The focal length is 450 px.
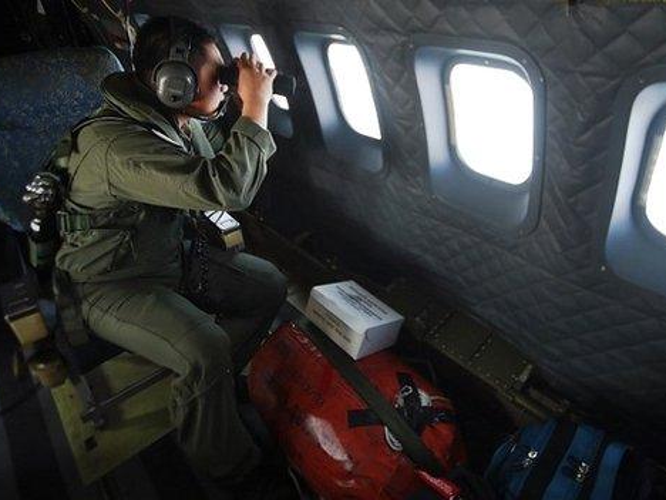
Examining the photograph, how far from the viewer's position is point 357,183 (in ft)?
10.9

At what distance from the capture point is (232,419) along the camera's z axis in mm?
2274

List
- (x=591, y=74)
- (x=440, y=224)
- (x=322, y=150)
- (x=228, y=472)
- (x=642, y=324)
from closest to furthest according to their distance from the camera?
(x=591, y=74) < (x=642, y=324) < (x=228, y=472) < (x=440, y=224) < (x=322, y=150)

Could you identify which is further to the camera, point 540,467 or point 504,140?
point 504,140

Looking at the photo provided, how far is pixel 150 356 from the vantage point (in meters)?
2.28

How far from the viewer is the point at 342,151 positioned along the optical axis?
3400 mm

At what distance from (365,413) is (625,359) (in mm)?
1307

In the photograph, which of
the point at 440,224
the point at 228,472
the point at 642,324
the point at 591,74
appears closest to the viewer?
the point at 591,74

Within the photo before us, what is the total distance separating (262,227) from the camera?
13.6ft

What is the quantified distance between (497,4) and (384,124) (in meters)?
1.12

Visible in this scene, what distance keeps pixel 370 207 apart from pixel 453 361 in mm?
1251

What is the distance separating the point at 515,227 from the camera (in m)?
2.32

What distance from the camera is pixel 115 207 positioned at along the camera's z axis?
2165 mm

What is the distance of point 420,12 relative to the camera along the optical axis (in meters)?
1.93

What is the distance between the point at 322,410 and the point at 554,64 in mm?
1884

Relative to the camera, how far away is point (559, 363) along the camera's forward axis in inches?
98.8

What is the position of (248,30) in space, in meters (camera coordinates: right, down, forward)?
(-0.60, -1.58, 3.32)

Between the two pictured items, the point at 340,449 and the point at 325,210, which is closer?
the point at 340,449

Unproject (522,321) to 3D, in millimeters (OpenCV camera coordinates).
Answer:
(1106, 413, 2584)

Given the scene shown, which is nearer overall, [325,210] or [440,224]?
[440,224]

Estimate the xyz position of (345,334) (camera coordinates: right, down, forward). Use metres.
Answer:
(0.07, 0.49, 2.64)

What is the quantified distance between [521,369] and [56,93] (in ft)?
10.6

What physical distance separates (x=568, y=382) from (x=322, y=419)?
4.66 feet
